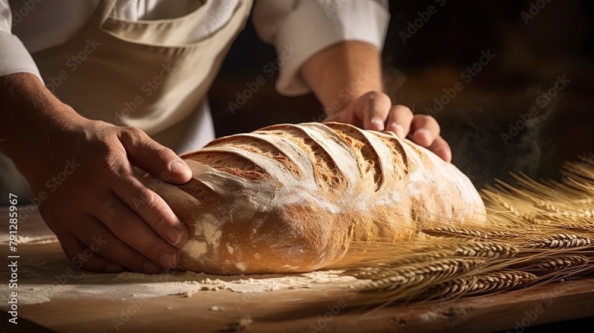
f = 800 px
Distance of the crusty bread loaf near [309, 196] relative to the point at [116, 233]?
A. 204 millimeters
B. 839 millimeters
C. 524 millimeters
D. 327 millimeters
A
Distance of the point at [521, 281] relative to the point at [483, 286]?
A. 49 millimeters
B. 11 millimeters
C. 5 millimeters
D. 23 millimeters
A
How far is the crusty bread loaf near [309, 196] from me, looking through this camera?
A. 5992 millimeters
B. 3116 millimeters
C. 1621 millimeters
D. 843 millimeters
D
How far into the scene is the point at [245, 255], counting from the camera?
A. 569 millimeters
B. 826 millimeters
B
